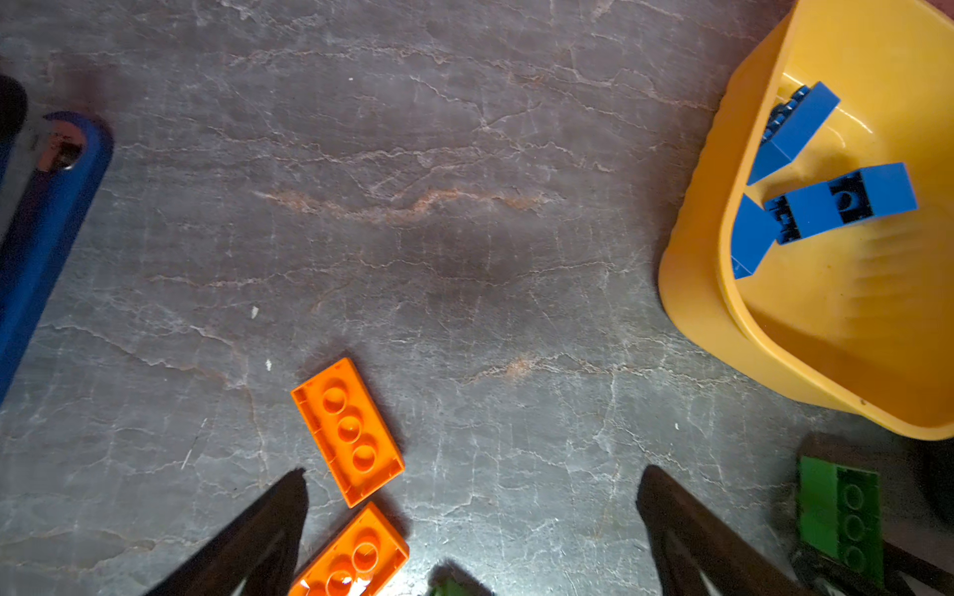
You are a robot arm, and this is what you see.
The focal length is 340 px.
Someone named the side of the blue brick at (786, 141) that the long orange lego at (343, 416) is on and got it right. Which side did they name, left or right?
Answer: Left
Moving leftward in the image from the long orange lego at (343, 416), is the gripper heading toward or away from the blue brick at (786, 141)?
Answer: Away from
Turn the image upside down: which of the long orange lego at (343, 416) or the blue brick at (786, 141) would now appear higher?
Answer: The long orange lego
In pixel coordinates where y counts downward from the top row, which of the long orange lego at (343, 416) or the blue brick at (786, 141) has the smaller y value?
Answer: The blue brick
